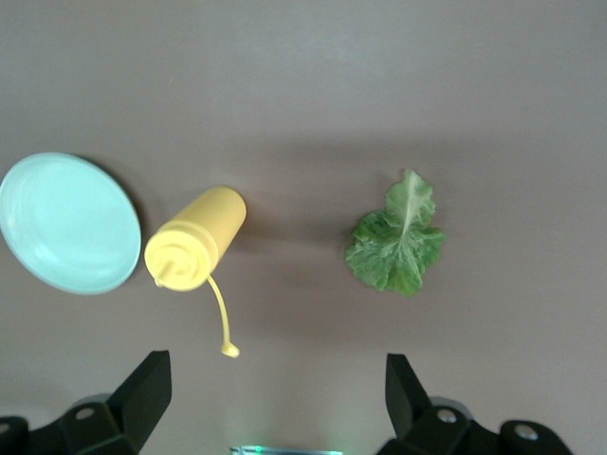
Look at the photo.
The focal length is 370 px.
Operator: Operator check: the lettuce left or right of TCP?
Robot: Right
Operator: How far into the scene is the lettuce, counting from the camera? Give it in meters.
Robot: Roughly 0.470 m
Operator: If I want the jaws centered on the lettuce vertically in the wrist view, how far up or down do I go? Give it in meters.
Robot: Up by 0.008 m
